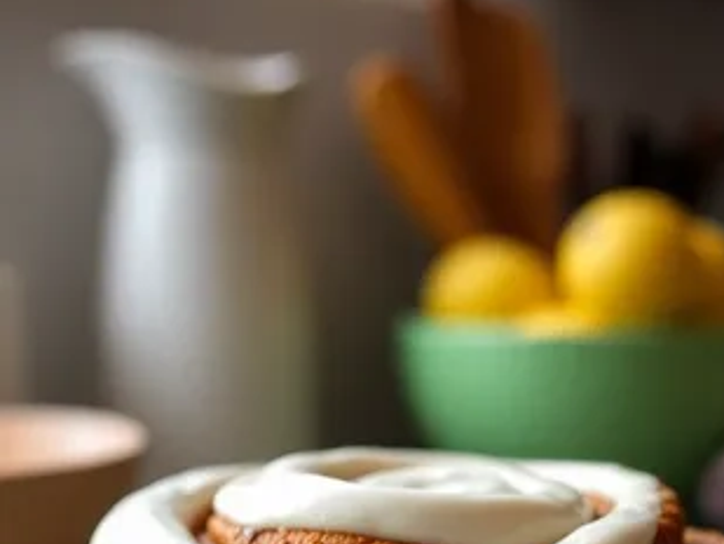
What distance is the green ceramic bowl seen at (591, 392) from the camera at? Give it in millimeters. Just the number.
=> 1195
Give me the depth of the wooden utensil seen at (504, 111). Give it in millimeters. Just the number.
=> 1306
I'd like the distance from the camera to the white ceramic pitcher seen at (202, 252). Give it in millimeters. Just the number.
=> 1161
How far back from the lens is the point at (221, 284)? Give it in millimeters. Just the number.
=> 1165
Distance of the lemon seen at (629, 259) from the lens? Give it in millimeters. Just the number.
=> 1171
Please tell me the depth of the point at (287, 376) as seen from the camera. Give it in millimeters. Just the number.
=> 1195
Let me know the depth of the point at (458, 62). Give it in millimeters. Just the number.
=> 1298
